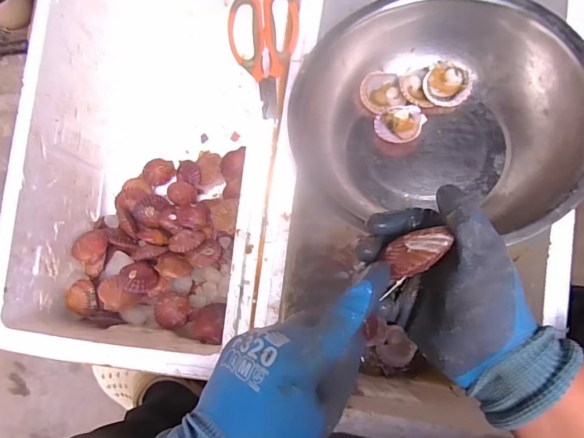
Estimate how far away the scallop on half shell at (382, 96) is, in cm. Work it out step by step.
Opposite edges: (359, 99), (399, 84)
Actual size ≈ 6.7 cm
Size in the image = √((399 − 359)² + (99 − 84)²) = 43 px
Focal length ≈ 400 px
Depth = focal length × actual size ÷ size in the image = 400 × 6.7 ÷ 43 = 62.3 cm
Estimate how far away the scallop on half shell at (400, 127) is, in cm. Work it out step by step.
Opposite edges: (373, 122), (426, 122)
Actual size ≈ 8.1 cm
Size in the image = 426 − 373 = 53 px
Depth = focal length × actual size ÷ size in the image = 400 × 8.1 ÷ 53 = 61.1 cm
